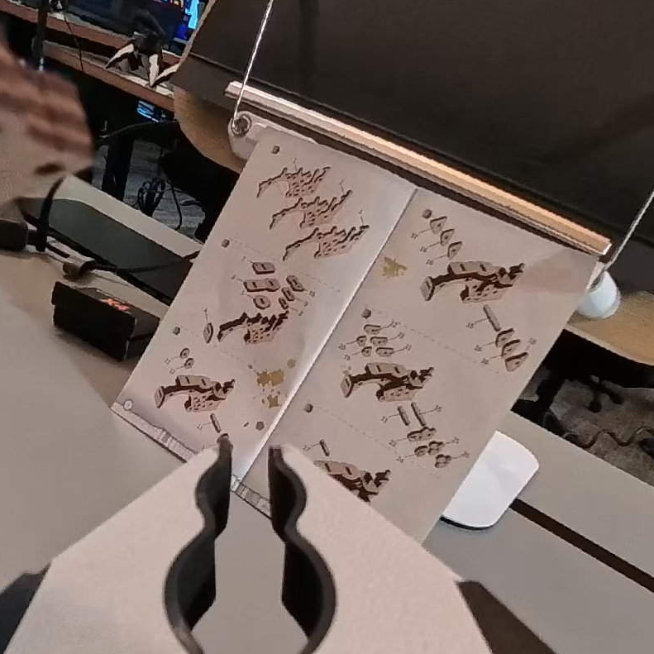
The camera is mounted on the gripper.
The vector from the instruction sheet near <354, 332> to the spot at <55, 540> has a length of 16 centimeters.
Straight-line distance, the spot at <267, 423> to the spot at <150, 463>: 6 centimeters.
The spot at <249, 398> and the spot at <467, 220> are 13 centimeters apart.
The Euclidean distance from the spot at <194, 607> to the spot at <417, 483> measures 21 centimeters.
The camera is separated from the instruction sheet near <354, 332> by 32 centimeters.
